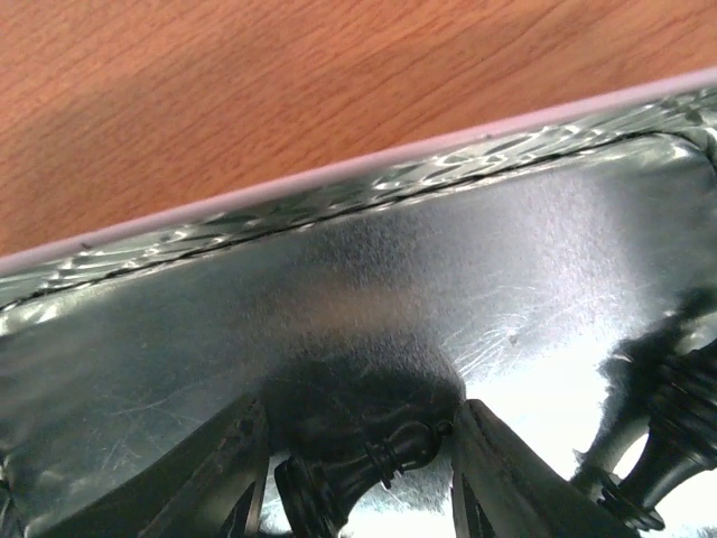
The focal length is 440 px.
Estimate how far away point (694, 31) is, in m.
0.098
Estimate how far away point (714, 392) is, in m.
0.083
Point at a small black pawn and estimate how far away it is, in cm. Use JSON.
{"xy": [319, 492], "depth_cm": 9.4}
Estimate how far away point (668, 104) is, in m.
0.066
